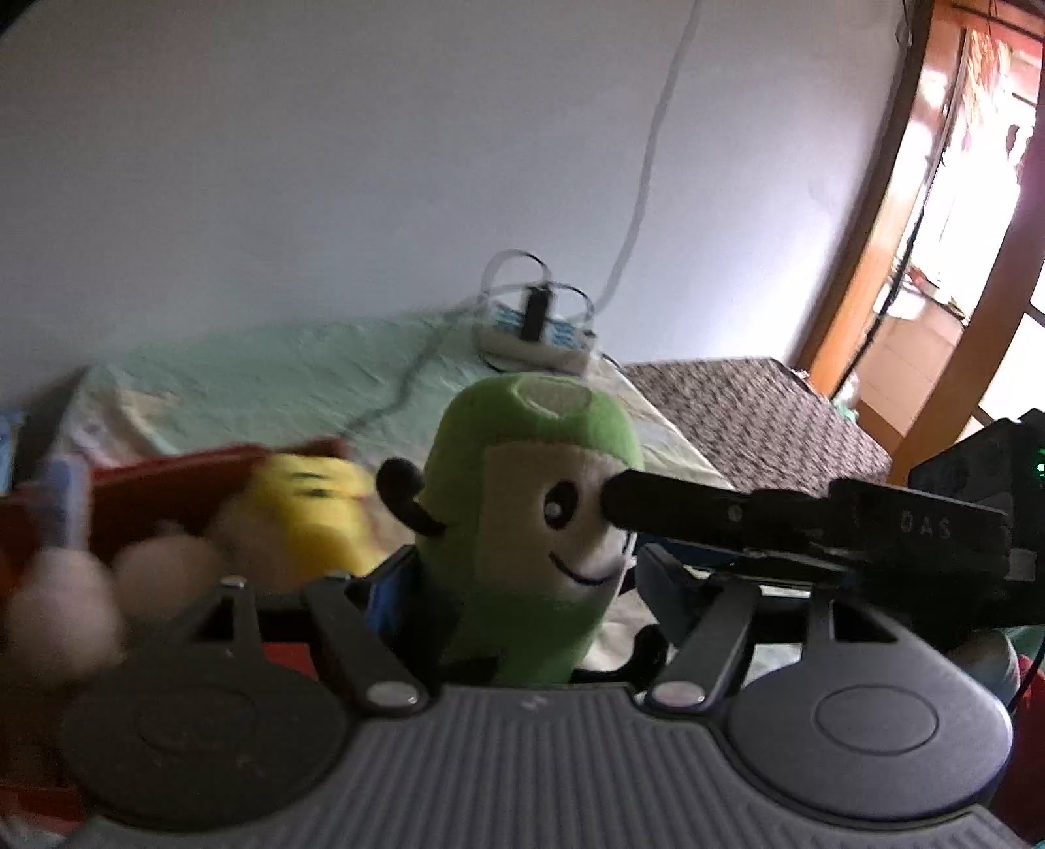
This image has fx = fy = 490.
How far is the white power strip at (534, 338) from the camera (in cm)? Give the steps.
Actual size ≈ 16.7 cm
Endpoints: (478, 324), (595, 355)
Size in the image = √((595 - 478)² + (355 - 324)²) = 121 px
Depth = focal length × actual size / size in the image = 490 × 16.7 / 121 = 67.6 cm
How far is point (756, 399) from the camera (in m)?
1.033
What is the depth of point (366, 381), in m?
0.561
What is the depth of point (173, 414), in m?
0.431
